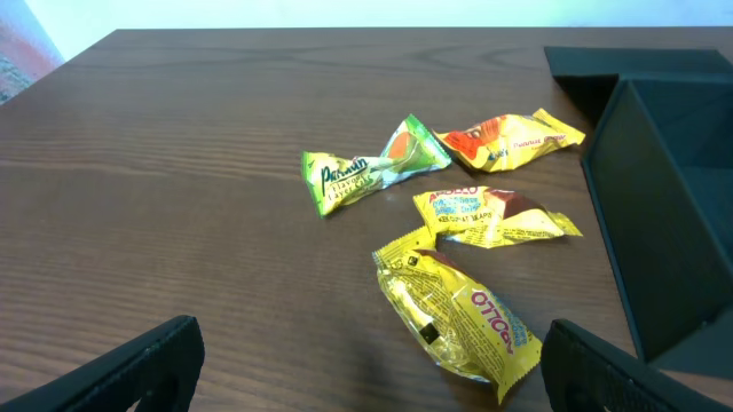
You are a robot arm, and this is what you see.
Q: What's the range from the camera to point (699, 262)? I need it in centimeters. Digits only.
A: 18.0
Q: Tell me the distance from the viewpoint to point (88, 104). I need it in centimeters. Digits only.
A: 46.0
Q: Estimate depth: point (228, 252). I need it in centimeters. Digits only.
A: 28.5
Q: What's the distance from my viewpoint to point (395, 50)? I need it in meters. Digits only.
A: 0.506
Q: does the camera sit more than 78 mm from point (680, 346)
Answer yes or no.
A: Yes
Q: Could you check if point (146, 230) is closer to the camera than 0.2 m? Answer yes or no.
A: No
